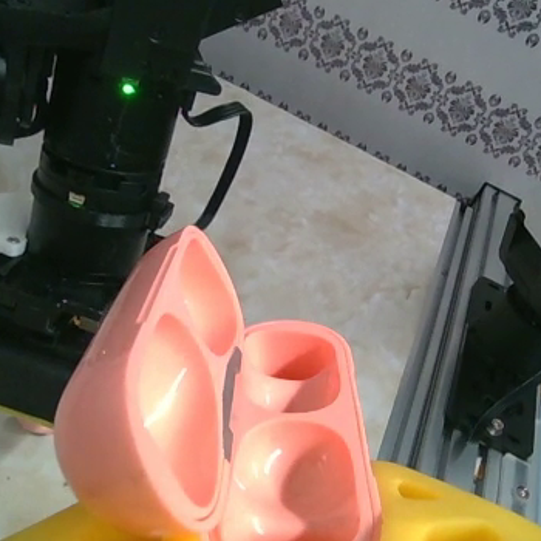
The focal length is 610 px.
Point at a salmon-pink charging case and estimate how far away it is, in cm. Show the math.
Pixel: (275, 489)
Edges: (93, 342), (378, 501)
Size in pixels = √((378 - 93)² + (501 - 342)²) = 326 px
Real size ≈ 3.9 cm
Distance = focal length · real size / size in pixels = 610 · 3.9 / 326 = 7.3 cm
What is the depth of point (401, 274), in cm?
58.0
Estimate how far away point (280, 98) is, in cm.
82.0
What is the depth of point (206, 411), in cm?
7.7
